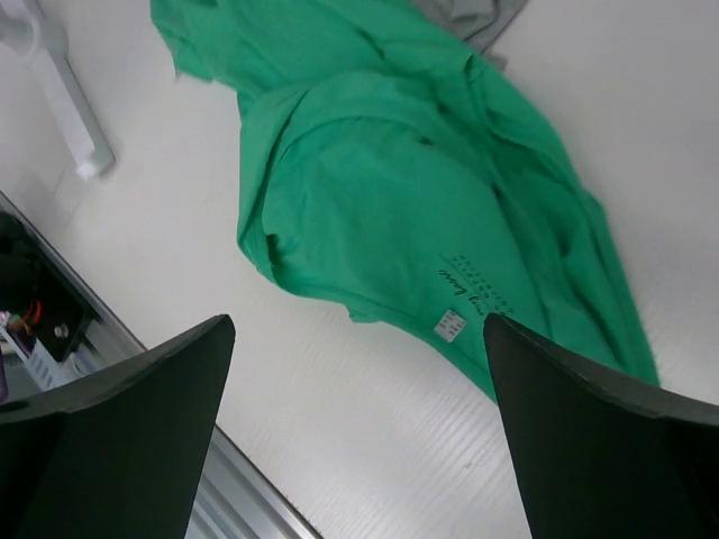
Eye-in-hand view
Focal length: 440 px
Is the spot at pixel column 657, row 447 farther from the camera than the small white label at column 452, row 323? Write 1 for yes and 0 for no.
0

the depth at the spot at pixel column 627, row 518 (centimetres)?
The spot at pixel column 627, row 518 sits 7.3 centimeters from the camera.

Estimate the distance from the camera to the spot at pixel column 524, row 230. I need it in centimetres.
The spot at pixel column 524, row 230 appears at a camera distance of 26.1 centimeters.

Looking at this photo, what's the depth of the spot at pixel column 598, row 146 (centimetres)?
From where the picture was taken, the spot at pixel column 598, row 146 is about 26.8 centimeters away.

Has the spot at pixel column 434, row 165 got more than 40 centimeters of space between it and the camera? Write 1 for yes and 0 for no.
0

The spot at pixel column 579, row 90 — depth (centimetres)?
Measured from the camera, the spot at pixel column 579, row 90 is 27.3 centimeters away.

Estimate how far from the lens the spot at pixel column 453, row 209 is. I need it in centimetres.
The camera sees the spot at pixel column 453, row 209 at a depth of 26.2 centimeters.

